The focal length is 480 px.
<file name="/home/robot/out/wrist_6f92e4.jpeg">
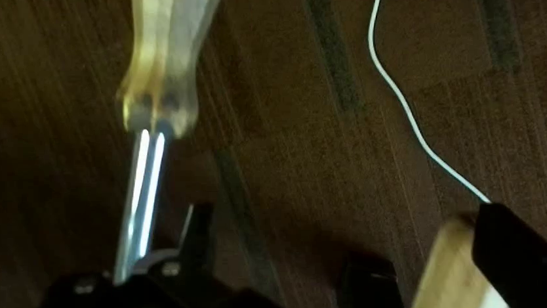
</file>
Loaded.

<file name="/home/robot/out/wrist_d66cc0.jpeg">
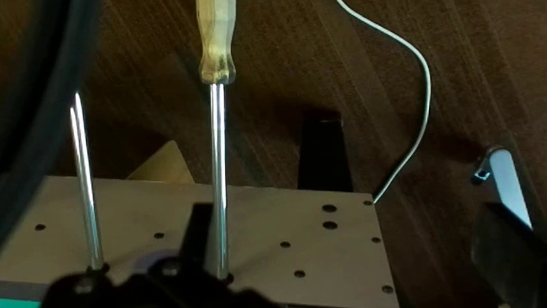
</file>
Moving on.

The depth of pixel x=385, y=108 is 1350 millimeters.
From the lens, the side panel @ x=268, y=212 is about 712 millimeters away.
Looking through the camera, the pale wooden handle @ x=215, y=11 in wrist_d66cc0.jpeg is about 434 millimeters away.
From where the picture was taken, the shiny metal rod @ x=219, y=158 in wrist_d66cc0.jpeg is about 487 millimeters away.
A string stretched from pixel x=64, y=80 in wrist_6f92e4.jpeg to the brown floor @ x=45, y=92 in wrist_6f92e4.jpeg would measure 56 millimeters.
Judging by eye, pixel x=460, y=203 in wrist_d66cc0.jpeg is 1435 millimeters from the camera.
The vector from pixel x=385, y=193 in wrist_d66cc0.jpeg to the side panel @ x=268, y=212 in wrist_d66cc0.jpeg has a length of 799 millimeters.
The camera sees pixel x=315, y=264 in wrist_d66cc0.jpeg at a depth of 589 millimeters.
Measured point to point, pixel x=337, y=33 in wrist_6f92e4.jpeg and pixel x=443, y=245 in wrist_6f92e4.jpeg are 866 millimeters apart.
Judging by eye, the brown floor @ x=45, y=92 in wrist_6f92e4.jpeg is 1102 millimeters from the camera.
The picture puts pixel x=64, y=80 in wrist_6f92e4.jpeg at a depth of 1091 millimeters.
